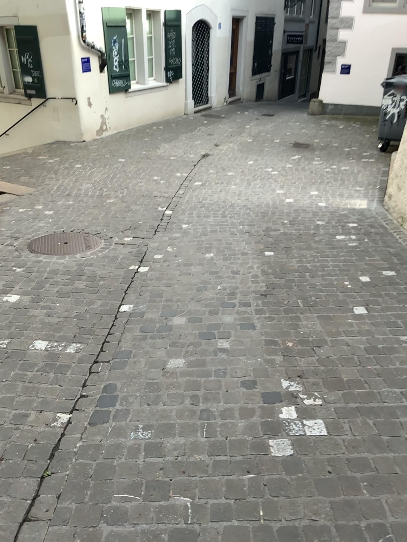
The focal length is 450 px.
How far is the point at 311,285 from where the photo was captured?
360 cm

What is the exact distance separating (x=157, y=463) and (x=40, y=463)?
49 centimetres

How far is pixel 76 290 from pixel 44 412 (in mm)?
1474

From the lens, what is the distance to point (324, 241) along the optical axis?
4.57m

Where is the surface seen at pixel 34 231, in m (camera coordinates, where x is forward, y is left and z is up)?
(4.87, 1.82, 0.37)

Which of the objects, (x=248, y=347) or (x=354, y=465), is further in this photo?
(x=248, y=347)

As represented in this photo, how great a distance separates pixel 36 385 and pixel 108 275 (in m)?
1.56

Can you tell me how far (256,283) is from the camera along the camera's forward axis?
12.0 ft

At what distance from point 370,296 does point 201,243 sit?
72.9 inches

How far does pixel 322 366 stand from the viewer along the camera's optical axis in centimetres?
256

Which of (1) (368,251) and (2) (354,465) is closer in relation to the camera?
(2) (354,465)

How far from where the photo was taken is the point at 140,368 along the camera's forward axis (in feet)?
8.55

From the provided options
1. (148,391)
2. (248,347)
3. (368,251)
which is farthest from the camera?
(368,251)

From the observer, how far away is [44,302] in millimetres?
3340

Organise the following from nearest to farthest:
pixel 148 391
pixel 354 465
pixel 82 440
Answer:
pixel 354 465
pixel 82 440
pixel 148 391

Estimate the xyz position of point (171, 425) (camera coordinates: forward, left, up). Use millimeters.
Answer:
(2127, 146, -756)

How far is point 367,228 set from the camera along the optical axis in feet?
16.1

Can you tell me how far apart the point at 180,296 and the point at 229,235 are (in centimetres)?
152

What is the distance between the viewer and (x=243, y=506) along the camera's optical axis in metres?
1.70

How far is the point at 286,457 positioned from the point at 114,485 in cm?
72

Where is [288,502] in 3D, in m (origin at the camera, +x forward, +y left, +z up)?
(1.71, -0.32, -0.90)

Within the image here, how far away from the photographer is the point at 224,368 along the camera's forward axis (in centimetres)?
258

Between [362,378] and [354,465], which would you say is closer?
[354,465]
